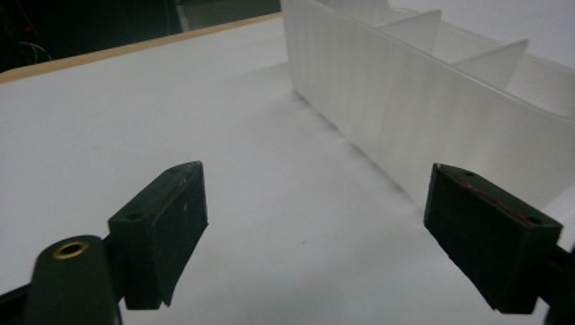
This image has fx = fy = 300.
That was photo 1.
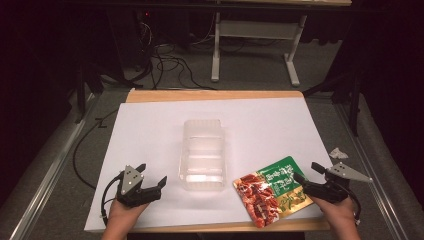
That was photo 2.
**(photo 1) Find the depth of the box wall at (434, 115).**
0.144 m

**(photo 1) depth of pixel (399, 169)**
0.186 m

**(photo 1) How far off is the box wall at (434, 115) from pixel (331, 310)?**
0.108 m

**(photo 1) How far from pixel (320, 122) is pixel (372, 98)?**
0.073 m

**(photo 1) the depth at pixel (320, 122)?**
0.250 m

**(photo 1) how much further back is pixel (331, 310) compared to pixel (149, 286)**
0.076 m

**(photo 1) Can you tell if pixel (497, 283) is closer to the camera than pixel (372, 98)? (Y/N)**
Y

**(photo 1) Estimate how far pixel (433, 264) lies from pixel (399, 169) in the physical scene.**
0.058 m

